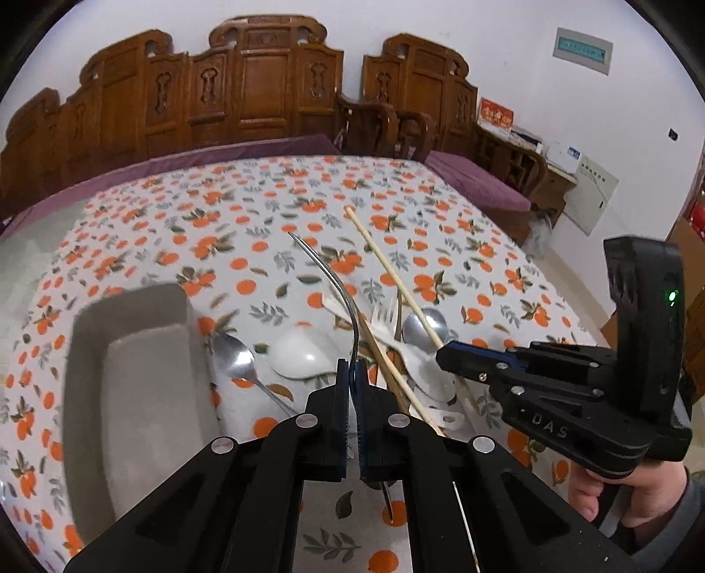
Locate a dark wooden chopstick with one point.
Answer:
[398, 394]

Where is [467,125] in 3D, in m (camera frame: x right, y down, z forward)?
(0.660, -0.996, 1.208)

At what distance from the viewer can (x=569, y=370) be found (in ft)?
0.435

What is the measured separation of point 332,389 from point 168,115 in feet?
4.308

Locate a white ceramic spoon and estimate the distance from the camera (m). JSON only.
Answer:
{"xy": [299, 352], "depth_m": 0.227}

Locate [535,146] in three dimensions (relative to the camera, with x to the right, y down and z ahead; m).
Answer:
(1.175, -0.986, 1.228)

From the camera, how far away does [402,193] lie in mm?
489

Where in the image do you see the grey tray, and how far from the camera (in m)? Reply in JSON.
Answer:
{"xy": [132, 352], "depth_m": 0.188}

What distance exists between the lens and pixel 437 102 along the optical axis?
3.625 feet

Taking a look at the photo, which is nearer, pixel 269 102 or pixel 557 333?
pixel 557 333

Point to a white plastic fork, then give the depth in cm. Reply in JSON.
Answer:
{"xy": [385, 317], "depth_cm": 26.9}

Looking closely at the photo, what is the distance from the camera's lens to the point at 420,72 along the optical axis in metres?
0.983

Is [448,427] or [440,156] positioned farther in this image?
[440,156]

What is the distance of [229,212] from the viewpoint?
361mm

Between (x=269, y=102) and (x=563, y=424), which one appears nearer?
(x=563, y=424)

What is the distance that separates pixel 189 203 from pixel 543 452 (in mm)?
578

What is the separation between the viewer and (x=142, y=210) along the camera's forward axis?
0.347 metres

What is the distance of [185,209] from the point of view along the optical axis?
0.355 meters

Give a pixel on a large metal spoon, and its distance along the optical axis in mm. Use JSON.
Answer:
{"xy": [416, 333], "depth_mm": 242}

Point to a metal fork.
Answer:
(335, 282)

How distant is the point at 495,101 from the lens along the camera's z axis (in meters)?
1.152

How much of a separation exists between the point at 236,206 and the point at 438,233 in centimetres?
31.9

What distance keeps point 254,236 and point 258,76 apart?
3.405 feet
